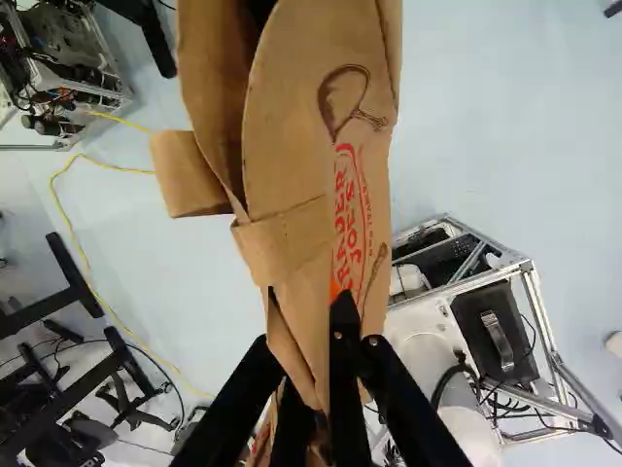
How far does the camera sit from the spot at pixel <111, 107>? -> approximately 93.4 cm
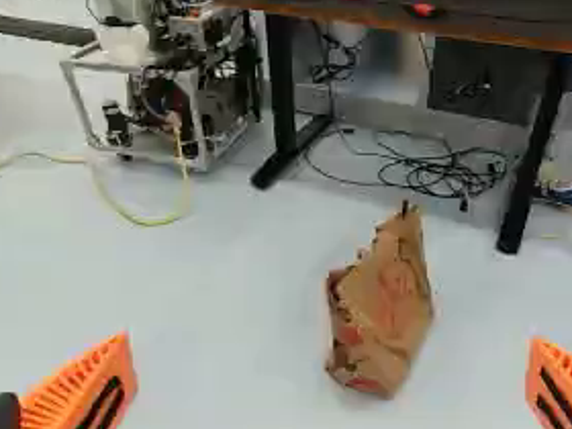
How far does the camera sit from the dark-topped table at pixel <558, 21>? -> approximately 113.6 cm
